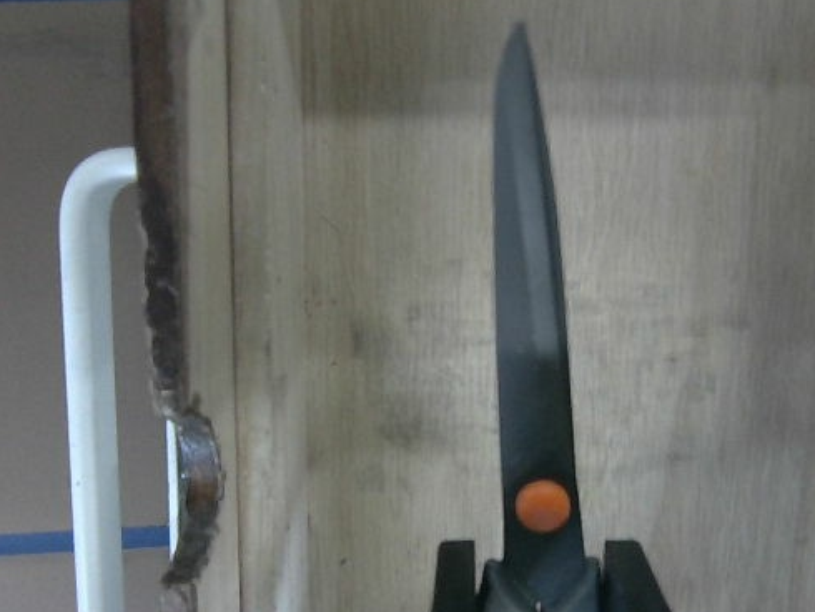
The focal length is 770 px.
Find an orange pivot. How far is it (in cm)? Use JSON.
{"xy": [543, 504], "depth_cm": 14.1}
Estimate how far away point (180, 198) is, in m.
0.171
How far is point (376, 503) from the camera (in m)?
0.236
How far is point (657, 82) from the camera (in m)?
0.228
